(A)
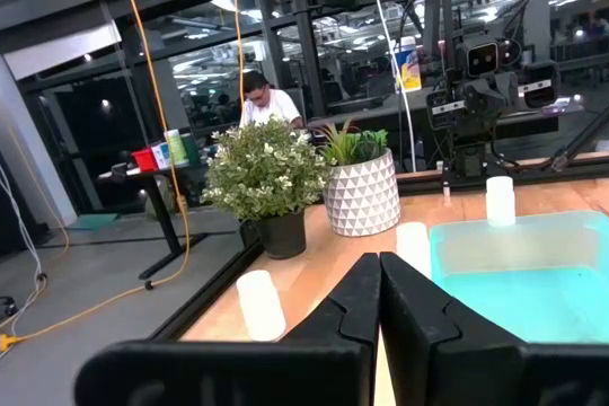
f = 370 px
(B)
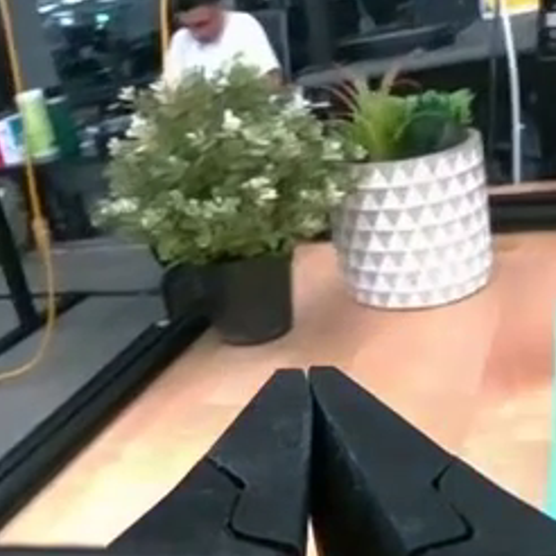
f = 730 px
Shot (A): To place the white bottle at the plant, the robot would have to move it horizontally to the left in the image.
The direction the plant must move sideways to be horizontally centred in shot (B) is left.
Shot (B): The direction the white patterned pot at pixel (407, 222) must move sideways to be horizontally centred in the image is left.
